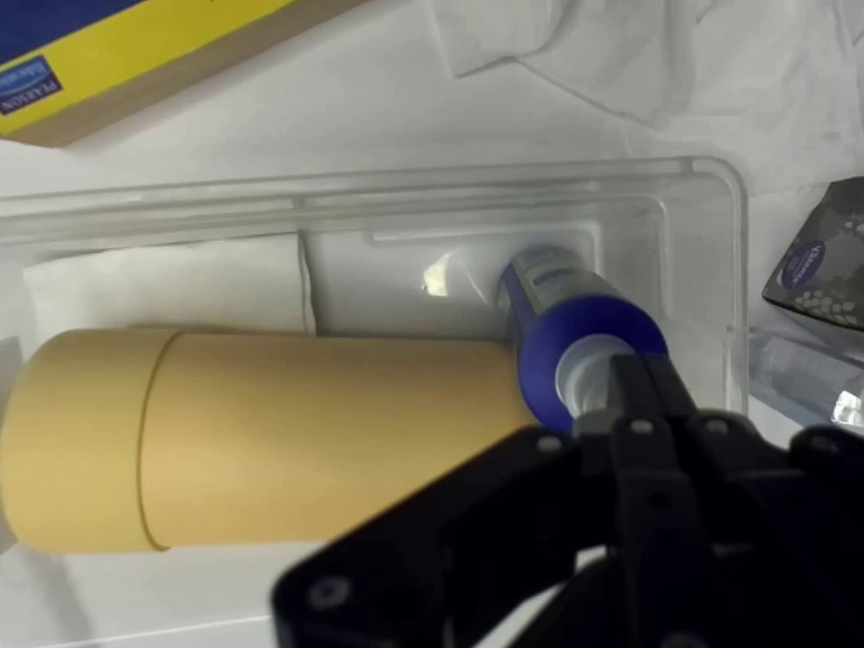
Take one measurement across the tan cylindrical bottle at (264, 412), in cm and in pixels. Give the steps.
Actual size ≈ 8.8 cm
Opposite edges: (263, 334), (268, 543)
Size in pixels = √((268 − 263)² + (543 − 334)²) = 209 px
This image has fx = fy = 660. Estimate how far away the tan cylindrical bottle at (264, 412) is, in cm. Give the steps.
Depth = focal length × actual size ÷ size in pixels = 660 × 8.8 ÷ 209 = 27.8 cm
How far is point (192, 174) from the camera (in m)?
0.321
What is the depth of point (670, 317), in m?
0.308
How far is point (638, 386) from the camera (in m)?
0.148
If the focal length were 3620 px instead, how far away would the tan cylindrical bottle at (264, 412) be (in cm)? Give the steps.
Depth = focal length × actual size ÷ size in pixels = 3620 × 8.8 ÷ 209 = 152.4 cm
